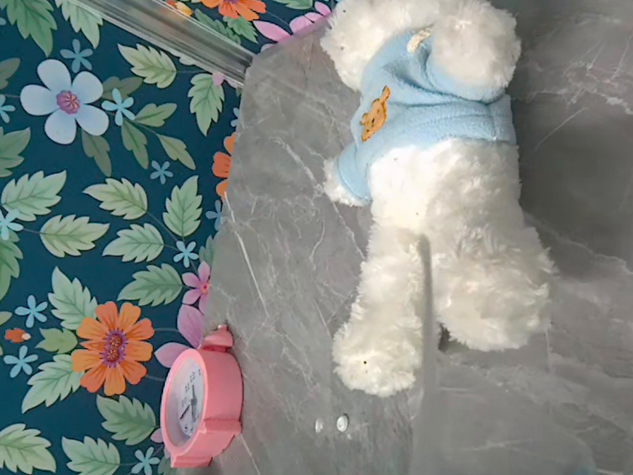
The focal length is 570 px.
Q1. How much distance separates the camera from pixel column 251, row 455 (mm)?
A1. 571 mm

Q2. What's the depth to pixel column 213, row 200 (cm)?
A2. 82.2 cm

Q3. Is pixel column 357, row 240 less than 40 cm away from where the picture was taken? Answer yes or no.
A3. No

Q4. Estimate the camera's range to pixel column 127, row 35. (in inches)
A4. 30.2 in

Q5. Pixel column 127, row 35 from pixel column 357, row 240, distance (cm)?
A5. 43.9 cm

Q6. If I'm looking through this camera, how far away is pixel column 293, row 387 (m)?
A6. 0.541 m

